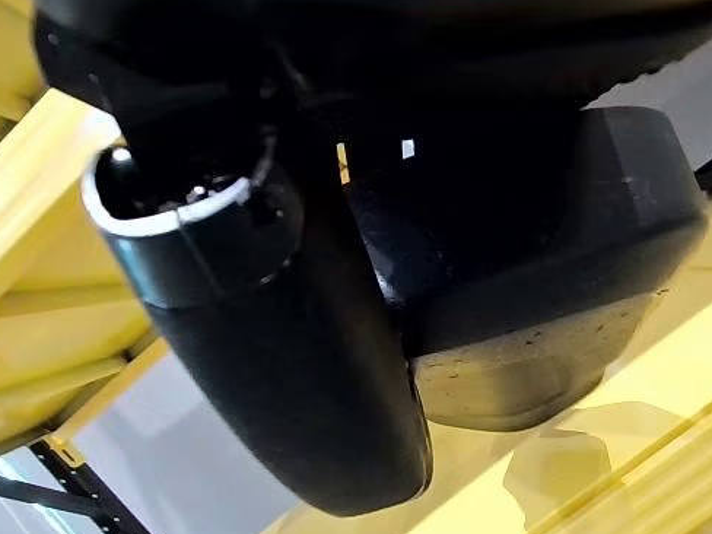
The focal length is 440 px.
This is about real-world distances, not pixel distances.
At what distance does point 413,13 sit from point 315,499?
0.078 meters

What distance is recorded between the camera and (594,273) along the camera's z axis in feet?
0.218

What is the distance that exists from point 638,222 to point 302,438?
6.3cm

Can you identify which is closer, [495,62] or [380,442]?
[495,62]

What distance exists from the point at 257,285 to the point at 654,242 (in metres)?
0.059

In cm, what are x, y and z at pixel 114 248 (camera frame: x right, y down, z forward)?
(-2.9, -0.2, 5.6)

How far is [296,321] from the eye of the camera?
6.1cm

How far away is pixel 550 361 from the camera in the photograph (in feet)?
0.271

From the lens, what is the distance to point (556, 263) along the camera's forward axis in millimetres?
67

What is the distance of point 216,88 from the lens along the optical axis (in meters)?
0.054

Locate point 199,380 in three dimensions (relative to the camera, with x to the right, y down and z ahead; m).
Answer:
(-0.024, 0.017, 0.068)

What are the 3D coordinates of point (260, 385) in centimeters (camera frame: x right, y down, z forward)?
(-1.5, 1.8, 6.7)

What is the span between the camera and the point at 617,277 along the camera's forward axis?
67 mm

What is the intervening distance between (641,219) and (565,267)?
13mm

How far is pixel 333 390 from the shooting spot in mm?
69

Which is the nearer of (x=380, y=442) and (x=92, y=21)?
(x=92, y=21)

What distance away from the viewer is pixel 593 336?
0.077 meters

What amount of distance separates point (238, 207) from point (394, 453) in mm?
51

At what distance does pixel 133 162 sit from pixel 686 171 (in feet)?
0.263

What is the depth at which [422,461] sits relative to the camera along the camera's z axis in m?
0.081

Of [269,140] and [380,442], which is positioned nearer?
[269,140]
